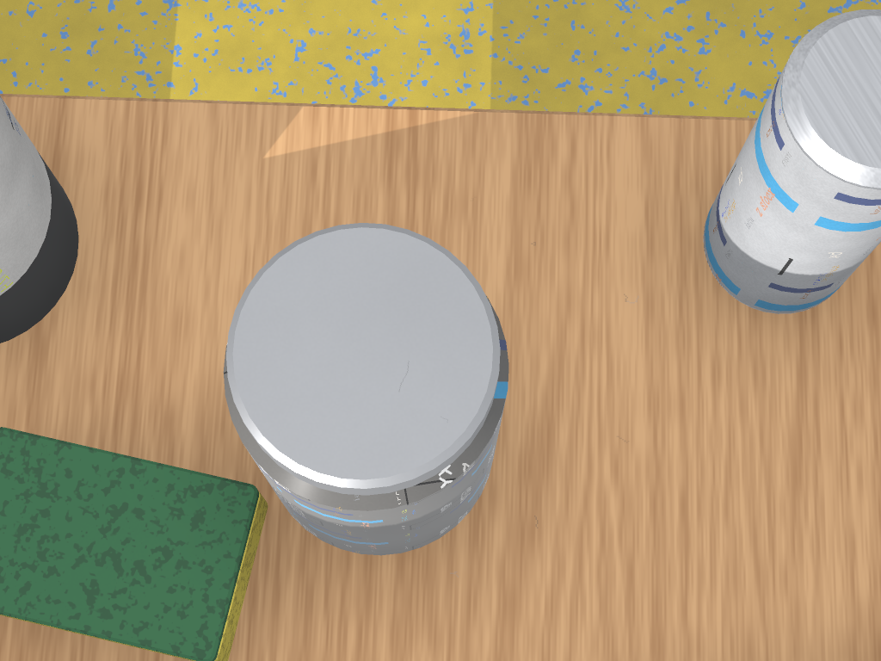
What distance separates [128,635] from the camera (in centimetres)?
47.1

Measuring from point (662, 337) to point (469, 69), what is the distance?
30.51 inches

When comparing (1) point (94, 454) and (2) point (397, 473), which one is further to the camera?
(1) point (94, 454)

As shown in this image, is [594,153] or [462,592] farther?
[594,153]

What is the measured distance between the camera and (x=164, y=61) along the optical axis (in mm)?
1273

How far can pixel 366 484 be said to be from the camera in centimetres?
38.8

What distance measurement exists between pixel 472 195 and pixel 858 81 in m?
0.169

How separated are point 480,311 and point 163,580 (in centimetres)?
15.0

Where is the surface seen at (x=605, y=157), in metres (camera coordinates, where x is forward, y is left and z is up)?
(0.549, -0.060, 0.063)

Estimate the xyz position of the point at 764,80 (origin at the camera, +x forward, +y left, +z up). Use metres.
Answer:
(1.270, -0.272, 0.210)

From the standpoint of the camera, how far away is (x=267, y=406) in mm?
392

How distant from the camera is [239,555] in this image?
478 mm

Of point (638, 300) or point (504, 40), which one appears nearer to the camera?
point (638, 300)

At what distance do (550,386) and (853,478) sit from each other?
10.8 cm

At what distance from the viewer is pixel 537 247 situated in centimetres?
54.0

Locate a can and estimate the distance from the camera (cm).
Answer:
[806, 176], 42.0 cm

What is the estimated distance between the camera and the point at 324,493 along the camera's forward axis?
0.404 meters

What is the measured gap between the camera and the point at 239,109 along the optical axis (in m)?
0.553
